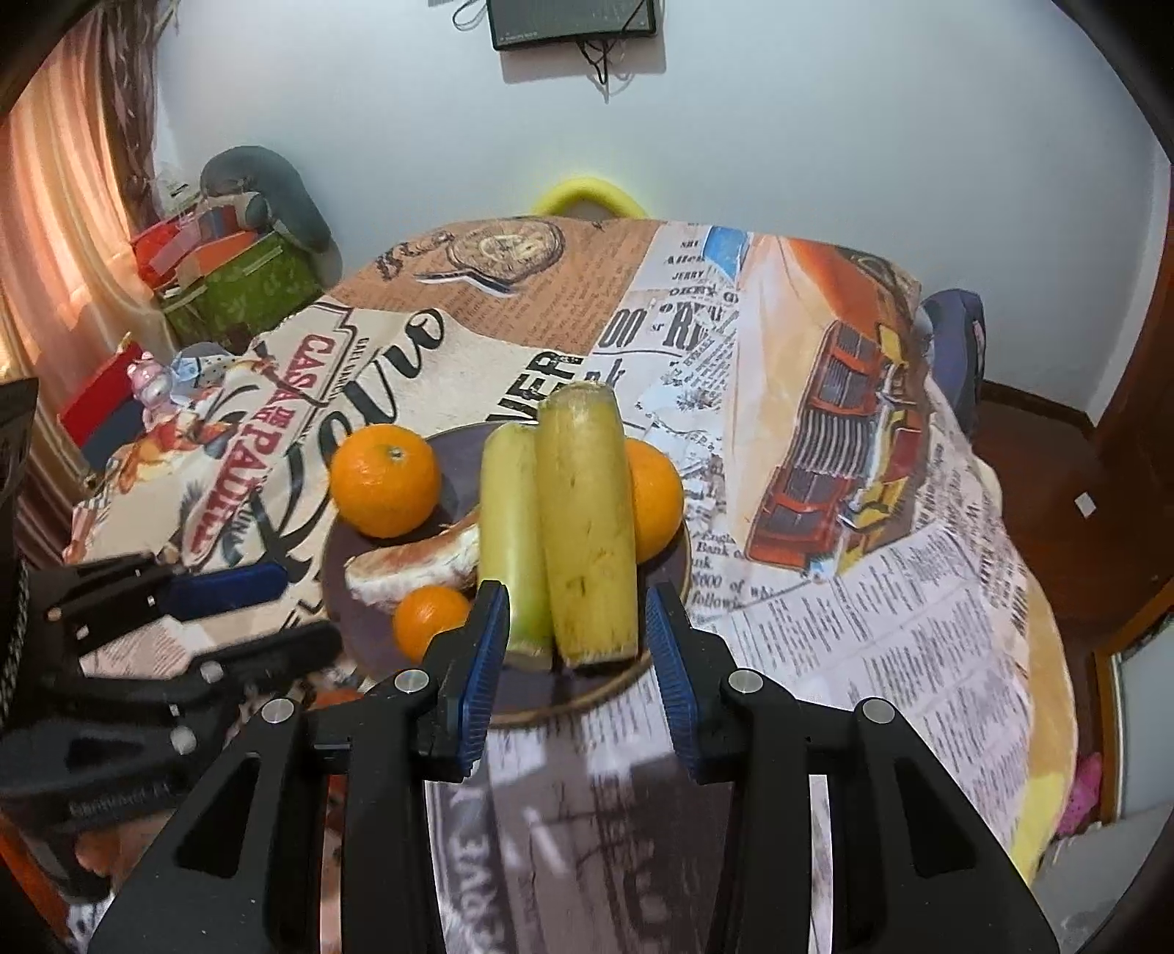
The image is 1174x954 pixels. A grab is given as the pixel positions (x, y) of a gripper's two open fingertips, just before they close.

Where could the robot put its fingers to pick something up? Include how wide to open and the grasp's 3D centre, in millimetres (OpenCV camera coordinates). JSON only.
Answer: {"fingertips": [[334, 545], [435, 434]], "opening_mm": 90, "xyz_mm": [-106, 0, 242]}

